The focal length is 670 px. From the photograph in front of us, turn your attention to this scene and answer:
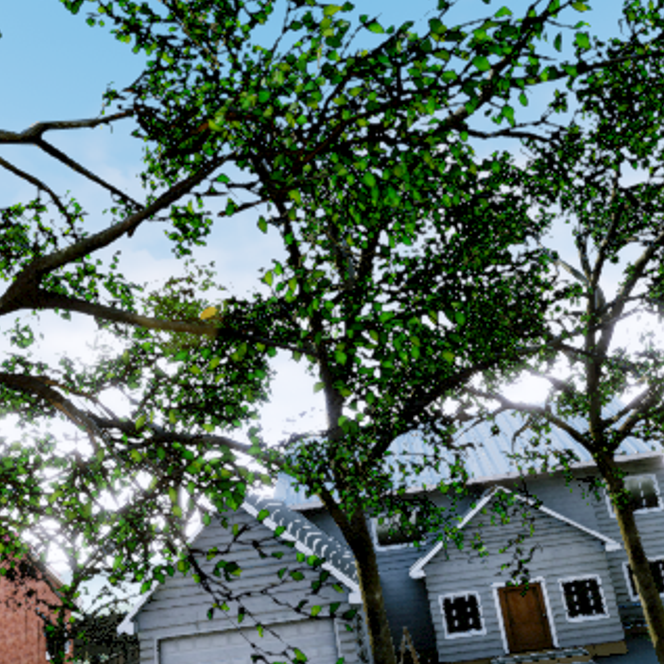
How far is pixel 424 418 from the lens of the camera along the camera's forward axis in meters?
13.4

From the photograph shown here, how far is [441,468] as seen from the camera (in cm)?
2684

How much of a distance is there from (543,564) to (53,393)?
20.7 metres

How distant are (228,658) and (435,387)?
1000 centimetres

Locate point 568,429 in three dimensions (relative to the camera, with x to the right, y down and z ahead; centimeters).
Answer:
(620, 259, 1751)

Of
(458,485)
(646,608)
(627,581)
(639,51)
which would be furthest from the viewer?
(627,581)

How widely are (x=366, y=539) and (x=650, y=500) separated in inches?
636

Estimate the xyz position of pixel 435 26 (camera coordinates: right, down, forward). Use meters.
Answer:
(0.71, -2.11, 4.74)

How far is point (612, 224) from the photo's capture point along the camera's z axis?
1618cm

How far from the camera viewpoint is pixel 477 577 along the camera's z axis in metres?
22.4

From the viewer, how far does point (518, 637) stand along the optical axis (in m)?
21.8

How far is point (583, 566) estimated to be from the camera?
22129mm

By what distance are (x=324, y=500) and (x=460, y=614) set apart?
11188mm

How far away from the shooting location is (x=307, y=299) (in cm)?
1392

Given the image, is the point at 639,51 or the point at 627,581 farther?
the point at 627,581

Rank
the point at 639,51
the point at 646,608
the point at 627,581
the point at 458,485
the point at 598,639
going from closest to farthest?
1. the point at 458,485
2. the point at 639,51
3. the point at 646,608
4. the point at 598,639
5. the point at 627,581

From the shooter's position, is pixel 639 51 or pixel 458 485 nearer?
pixel 458 485

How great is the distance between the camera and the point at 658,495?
25.3 m

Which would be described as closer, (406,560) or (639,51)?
(639,51)

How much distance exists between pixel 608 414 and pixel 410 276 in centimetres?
1984

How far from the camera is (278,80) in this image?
486cm

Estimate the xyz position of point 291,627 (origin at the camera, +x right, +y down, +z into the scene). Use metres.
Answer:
(-1.12, 8.16, 18.02)

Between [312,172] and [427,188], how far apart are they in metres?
1.73
